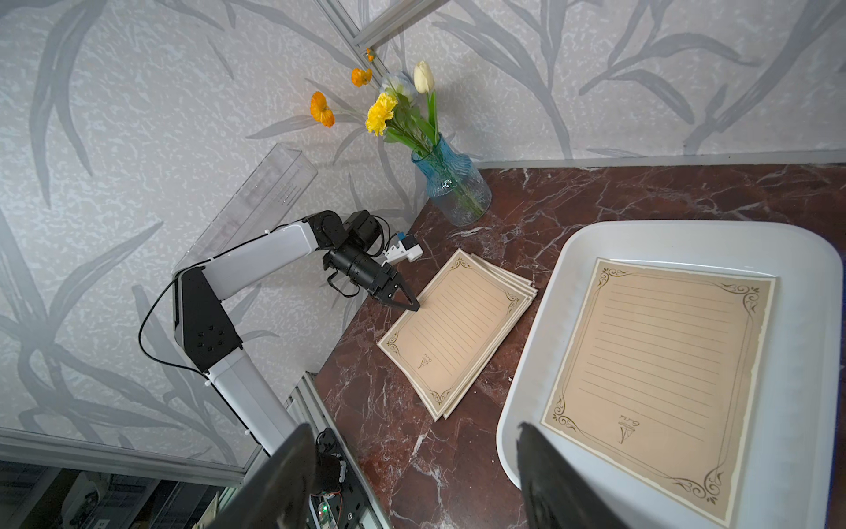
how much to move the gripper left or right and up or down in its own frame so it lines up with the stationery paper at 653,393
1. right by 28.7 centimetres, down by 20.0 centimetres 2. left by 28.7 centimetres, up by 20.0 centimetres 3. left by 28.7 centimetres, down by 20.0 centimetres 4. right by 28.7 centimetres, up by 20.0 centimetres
1. right by 28.7 centimetres, down by 20.0 centimetres

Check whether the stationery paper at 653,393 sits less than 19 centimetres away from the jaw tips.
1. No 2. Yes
1. No

